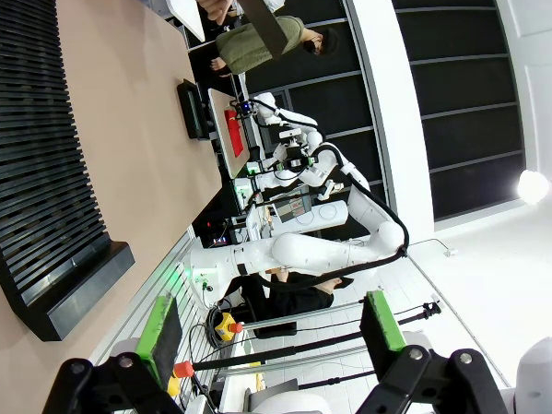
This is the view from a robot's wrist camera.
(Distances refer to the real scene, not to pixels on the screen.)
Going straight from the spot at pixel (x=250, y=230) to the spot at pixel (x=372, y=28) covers 3.68 m.
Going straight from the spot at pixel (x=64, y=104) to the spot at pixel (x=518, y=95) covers 6.51 m.
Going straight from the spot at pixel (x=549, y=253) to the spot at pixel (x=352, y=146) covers 3.43 m.
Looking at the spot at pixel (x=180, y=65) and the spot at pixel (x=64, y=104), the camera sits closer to the spot at pixel (x=64, y=104).
